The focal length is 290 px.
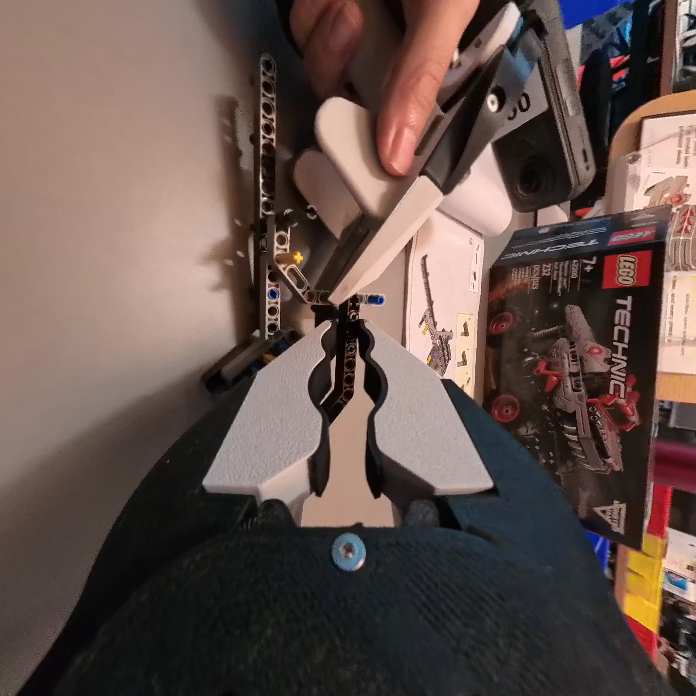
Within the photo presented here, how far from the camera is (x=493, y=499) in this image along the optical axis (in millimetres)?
62

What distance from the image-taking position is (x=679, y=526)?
5.950ft

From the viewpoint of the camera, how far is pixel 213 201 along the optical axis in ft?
0.465

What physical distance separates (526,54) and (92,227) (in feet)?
0.610

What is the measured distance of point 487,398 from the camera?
344 millimetres

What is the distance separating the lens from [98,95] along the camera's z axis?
0.370ft

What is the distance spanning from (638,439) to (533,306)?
0.145 m

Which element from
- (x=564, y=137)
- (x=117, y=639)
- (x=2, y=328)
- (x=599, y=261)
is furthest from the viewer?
(x=599, y=261)

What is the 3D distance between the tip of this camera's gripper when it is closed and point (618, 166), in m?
0.410

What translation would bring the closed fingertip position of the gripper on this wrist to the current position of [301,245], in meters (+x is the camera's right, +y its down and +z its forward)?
(-0.028, -0.047, 0.022)

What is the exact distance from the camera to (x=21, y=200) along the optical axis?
10.1cm

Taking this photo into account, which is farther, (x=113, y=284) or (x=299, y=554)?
(x=113, y=284)

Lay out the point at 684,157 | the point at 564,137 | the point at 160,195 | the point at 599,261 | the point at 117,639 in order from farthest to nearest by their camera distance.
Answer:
the point at 684,157, the point at 599,261, the point at 564,137, the point at 160,195, the point at 117,639

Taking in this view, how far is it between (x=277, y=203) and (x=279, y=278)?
0.053 meters

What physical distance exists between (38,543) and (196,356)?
0.285ft

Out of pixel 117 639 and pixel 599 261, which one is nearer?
pixel 117 639

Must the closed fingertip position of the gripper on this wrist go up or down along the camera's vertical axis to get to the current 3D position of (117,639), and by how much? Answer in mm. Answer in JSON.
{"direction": "down", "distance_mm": 55}

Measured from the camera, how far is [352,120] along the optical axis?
11.7 centimetres

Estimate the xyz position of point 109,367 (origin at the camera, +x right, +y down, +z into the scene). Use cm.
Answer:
(-9.8, 0.8, 11.9)

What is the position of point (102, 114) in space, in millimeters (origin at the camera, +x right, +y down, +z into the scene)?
(-96, -91, 114)

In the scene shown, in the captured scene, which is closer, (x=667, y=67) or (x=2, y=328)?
(x=2, y=328)

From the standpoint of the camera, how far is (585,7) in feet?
0.953

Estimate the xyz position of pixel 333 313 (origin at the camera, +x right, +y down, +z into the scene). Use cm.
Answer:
(-0.7, -1.7, 14.5)

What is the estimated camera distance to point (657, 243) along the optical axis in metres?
0.242

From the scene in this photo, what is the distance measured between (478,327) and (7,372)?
1.168 ft

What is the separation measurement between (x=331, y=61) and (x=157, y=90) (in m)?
0.077

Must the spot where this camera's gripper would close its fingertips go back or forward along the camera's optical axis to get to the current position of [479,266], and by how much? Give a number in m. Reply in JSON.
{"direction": "forward", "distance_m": 0.164}
